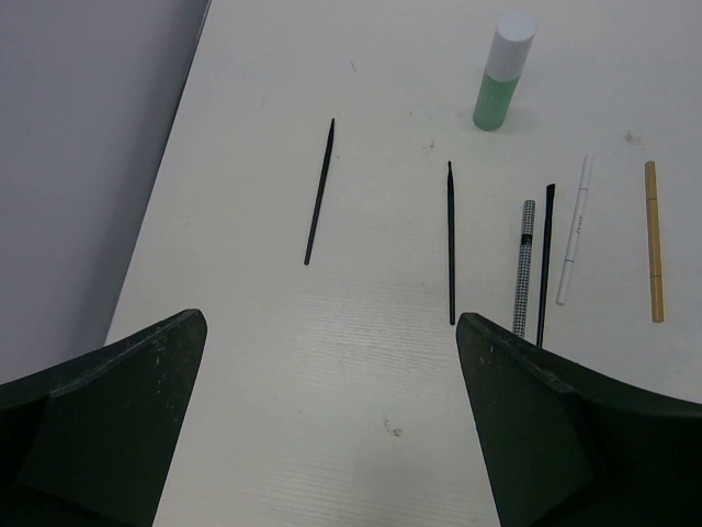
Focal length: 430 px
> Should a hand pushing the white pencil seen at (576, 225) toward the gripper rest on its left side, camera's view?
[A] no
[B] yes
[A]
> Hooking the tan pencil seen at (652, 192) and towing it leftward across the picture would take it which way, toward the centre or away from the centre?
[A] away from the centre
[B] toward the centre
[B]
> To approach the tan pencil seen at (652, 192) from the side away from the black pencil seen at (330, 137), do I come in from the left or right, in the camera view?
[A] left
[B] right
[B]
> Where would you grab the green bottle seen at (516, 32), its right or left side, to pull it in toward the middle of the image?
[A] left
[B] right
[A]
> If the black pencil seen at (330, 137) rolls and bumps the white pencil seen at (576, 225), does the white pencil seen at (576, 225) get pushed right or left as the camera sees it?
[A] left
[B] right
[B]
